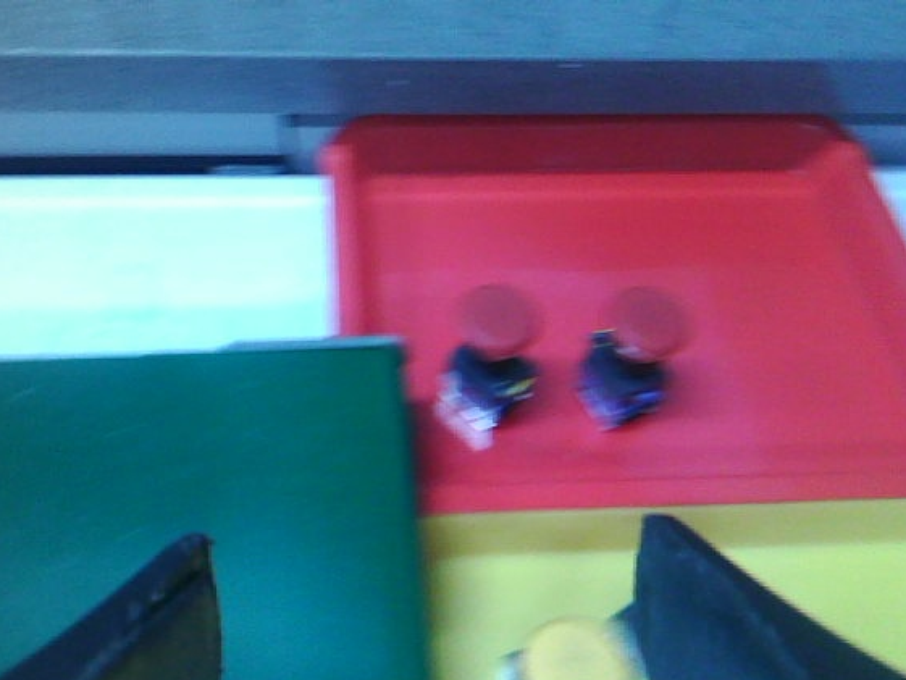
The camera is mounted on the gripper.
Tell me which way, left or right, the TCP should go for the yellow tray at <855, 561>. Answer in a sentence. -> In the photo, the yellow tray at <855, 561> is found to the right of the gripper.
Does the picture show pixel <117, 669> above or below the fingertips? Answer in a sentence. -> In the picture, pixel <117, 669> is below the fingertips.
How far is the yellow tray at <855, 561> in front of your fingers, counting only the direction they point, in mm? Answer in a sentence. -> Ignoring sideways offset, the yellow tray at <855, 561> is ahead of the fingertips along the gripper's axis by 226 mm.
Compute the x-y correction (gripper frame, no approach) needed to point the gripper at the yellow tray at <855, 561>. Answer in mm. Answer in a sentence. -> To center the yellow tray at <855, 561> on the tool axis, the gripper moves 208 mm right and 150 mm down.
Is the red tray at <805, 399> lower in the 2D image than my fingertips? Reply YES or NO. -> NO.
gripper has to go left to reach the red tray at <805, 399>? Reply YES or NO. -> NO.
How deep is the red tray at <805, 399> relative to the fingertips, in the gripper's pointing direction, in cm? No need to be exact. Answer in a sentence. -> Looking down the gripper's axis, the fingertips are behind the red tray at <805, 399> by 30 cm.
